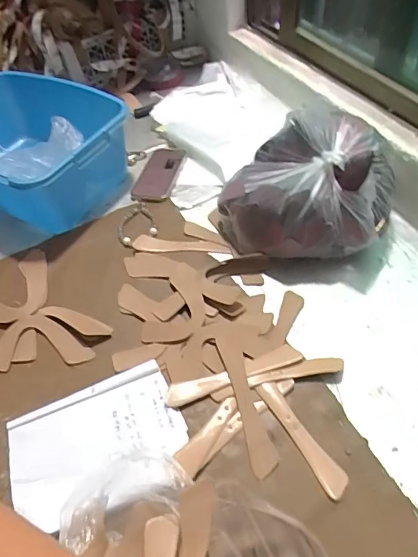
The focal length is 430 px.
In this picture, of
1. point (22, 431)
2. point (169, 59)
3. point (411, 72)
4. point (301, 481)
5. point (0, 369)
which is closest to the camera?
point (301, 481)

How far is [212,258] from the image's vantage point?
0.739 m

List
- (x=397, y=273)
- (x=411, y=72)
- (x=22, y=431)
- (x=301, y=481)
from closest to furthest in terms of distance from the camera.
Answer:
(x=301, y=481) → (x=22, y=431) → (x=397, y=273) → (x=411, y=72)

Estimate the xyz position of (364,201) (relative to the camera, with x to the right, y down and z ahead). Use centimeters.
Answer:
(22.2, -10.9, 61.9)

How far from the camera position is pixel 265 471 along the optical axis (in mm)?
527

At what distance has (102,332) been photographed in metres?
0.659

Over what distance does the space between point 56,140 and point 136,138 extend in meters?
0.289

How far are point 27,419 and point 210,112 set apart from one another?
744mm

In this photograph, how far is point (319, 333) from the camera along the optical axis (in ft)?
2.132

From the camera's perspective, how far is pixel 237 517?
1.335 ft

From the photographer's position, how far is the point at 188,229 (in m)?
0.782

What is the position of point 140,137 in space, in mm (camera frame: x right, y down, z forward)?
(-157, -321, 992)

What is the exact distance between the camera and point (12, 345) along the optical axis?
0.656 m

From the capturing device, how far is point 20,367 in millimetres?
636

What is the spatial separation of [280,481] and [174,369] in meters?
0.202

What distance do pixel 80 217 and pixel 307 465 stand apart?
0.602 metres

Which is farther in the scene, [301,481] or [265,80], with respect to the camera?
[265,80]

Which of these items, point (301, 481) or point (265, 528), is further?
point (301, 481)

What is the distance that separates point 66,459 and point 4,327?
246 millimetres

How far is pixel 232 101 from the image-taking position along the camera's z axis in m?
0.984

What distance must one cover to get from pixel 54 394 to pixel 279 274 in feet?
1.269

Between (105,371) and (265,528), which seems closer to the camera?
(265,528)

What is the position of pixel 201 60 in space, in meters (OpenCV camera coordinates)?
(-0.020, -0.587, 1.168)
